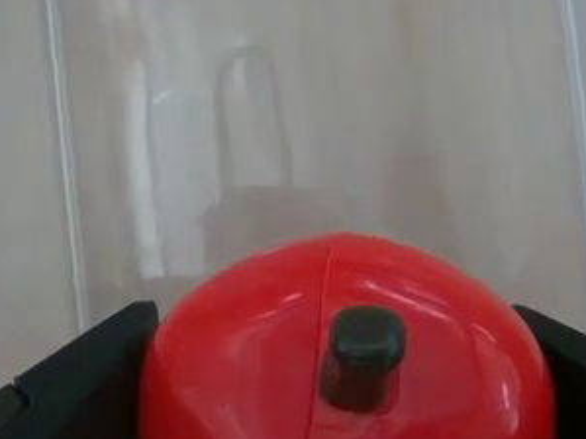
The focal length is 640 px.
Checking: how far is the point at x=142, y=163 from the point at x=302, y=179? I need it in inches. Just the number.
1.4
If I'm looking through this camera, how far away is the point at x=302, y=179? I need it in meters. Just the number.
0.143
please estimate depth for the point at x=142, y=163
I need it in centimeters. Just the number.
14.1
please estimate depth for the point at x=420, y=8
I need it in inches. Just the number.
5.8
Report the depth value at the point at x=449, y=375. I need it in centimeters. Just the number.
7.3
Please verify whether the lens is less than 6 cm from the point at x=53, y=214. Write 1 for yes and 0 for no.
0
